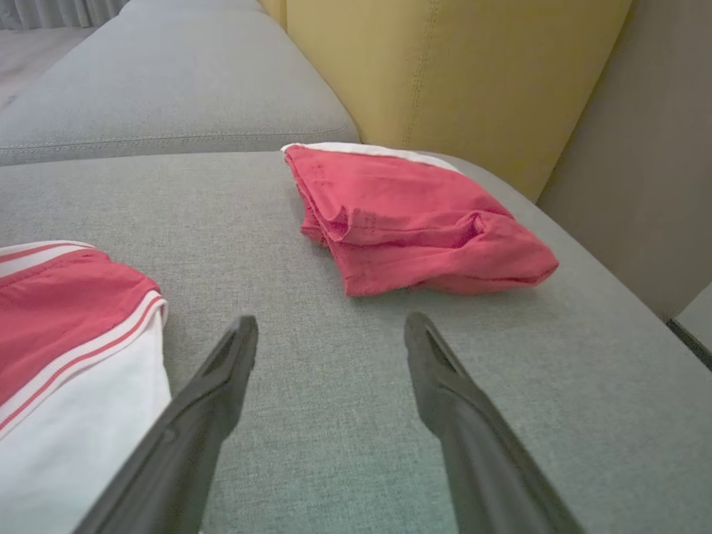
In this image, the depth of the spot at (624, 342) is roughly 9in.
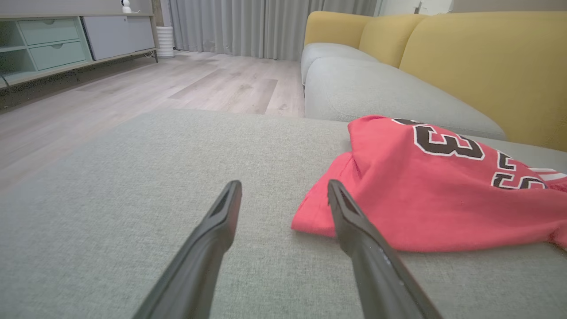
In this image, the depth of the spot at (187, 46) is roughly 133in.
